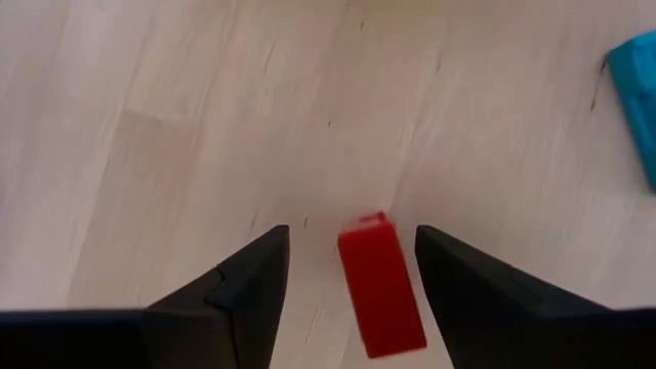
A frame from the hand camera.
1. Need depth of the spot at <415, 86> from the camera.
142 mm
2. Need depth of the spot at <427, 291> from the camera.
98 mm
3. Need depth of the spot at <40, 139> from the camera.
164 mm
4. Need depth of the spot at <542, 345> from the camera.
54 mm
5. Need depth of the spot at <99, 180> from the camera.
159 mm
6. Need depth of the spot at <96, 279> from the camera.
158 mm
